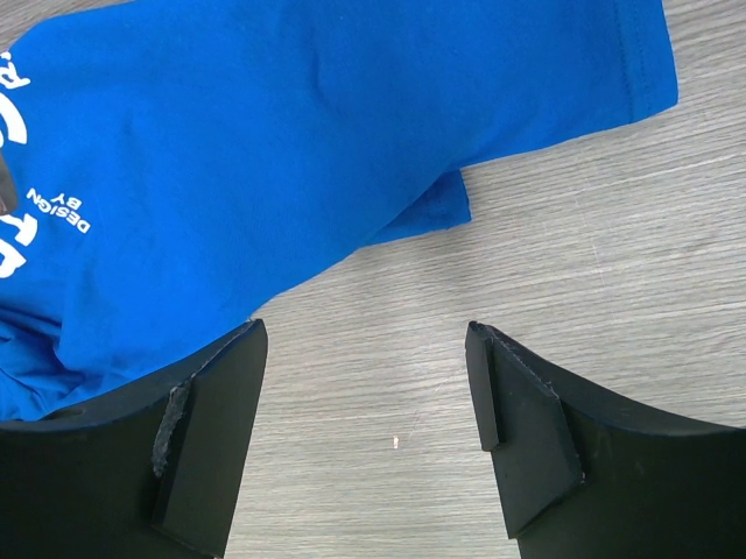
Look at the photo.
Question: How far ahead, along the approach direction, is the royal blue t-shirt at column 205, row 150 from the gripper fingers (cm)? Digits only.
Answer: 10.5

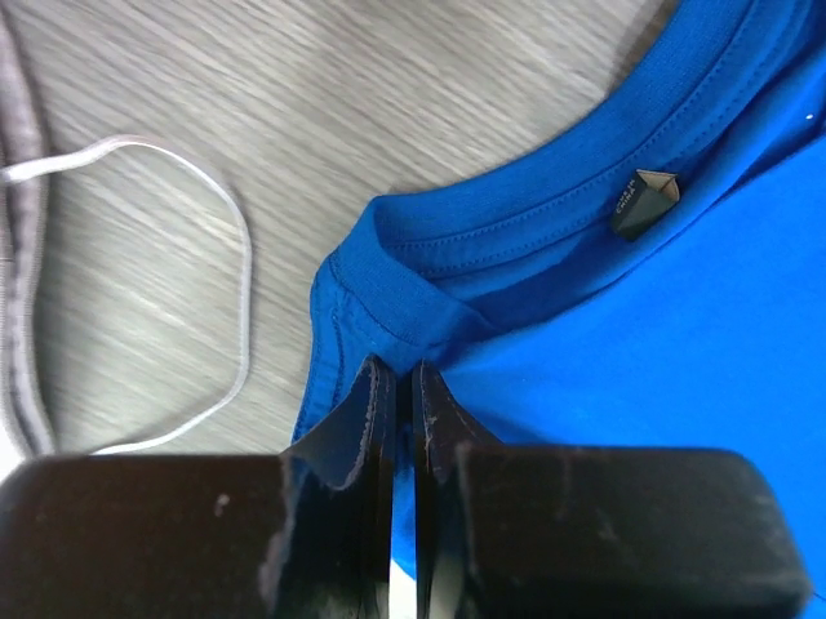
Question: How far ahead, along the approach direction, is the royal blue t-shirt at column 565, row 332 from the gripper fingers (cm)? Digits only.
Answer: 0.8

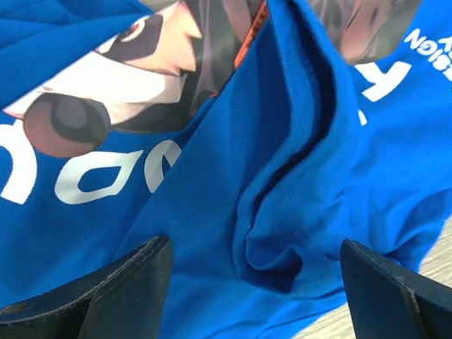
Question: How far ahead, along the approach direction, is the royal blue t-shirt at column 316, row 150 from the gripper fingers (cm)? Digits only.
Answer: 1.1

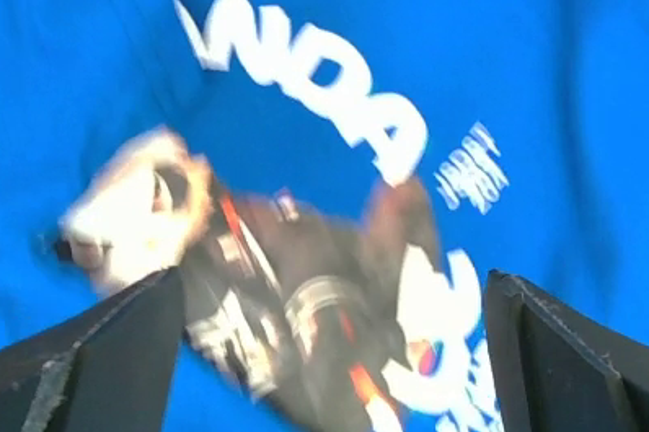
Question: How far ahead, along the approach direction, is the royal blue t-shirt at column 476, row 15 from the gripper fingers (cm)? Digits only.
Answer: 13.3

